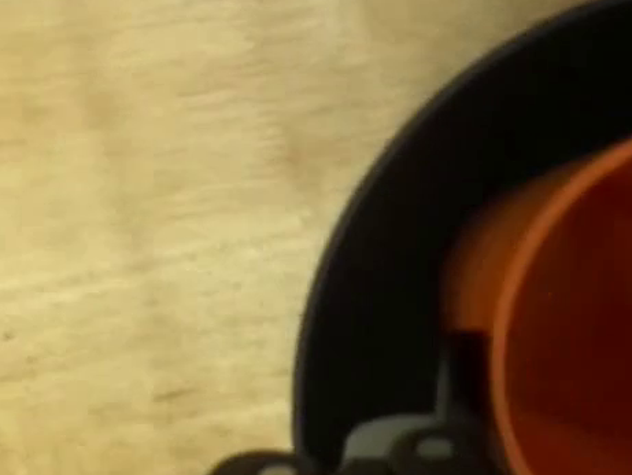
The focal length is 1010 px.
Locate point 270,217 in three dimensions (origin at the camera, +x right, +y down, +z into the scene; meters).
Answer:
(-0.011, -0.005, 0.270)

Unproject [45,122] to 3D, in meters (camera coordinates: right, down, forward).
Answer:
(-0.070, -0.030, 0.281)

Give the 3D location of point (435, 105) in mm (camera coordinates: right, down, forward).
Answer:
(23, -25, 191)

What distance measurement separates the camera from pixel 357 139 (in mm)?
263

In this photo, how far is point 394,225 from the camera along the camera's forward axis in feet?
0.683

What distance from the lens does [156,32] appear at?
10.68 inches

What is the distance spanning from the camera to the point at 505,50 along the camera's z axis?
0.186 meters

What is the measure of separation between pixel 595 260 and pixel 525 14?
64mm

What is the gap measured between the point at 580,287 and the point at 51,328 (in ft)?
0.473

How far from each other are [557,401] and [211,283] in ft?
0.319

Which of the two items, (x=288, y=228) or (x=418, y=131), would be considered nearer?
(x=418, y=131)

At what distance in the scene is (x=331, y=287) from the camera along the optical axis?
201 mm

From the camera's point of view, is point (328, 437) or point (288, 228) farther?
point (288, 228)

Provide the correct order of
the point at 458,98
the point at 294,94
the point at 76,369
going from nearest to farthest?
the point at 458,98, the point at 294,94, the point at 76,369

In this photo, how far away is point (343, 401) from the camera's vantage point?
0.214 metres

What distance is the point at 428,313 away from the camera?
0.757 ft

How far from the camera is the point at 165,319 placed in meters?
0.280

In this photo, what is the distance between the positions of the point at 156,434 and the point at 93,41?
0.349 ft

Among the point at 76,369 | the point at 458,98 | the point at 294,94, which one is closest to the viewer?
the point at 458,98

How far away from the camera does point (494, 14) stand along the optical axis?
251 mm

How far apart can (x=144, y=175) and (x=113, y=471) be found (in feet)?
0.274

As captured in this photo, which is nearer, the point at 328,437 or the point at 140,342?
the point at 328,437
